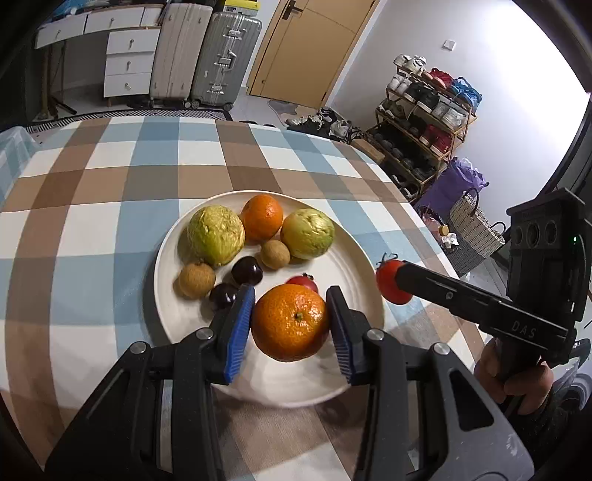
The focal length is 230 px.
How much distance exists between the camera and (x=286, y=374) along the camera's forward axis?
0.477 ft

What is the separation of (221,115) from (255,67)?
0.79m

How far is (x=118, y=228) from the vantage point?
169mm

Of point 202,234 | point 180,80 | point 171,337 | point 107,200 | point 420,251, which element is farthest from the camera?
point 180,80

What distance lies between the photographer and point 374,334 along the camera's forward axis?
0.08m

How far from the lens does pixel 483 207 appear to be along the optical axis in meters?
1.20

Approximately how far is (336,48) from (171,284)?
2.55 metres

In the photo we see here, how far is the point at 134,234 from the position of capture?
173 millimetres

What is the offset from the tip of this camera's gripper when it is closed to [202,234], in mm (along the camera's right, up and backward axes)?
(-62, 33, -23)

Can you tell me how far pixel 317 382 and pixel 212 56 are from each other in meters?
1.64

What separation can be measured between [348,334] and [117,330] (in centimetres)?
15.6

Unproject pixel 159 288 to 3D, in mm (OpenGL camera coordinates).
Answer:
(-88, -38, -131)

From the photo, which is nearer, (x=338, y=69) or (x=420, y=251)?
(x=420, y=251)

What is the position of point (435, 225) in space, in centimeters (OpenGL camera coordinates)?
(57.0, 2.4, -76.1)

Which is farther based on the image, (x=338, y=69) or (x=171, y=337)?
(x=338, y=69)

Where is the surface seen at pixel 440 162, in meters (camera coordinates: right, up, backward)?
(0.993, 0.456, -1.215)

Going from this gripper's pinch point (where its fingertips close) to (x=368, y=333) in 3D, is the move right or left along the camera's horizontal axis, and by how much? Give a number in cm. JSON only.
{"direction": "right", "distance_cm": 3.1}

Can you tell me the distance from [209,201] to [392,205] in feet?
1.10

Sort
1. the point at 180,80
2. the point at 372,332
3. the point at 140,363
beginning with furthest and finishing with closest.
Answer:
the point at 180,80, the point at 372,332, the point at 140,363

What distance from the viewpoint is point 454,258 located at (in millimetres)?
933

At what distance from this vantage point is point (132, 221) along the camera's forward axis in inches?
7.08

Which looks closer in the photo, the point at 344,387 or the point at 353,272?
the point at 344,387

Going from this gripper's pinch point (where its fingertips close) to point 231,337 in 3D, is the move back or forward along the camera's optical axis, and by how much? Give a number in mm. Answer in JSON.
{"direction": "back", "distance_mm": 52}

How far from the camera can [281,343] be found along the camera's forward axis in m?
0.09

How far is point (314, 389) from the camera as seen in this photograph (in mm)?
133

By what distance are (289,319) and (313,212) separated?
0.12 meters

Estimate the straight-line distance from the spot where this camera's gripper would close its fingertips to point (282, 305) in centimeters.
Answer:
2.8
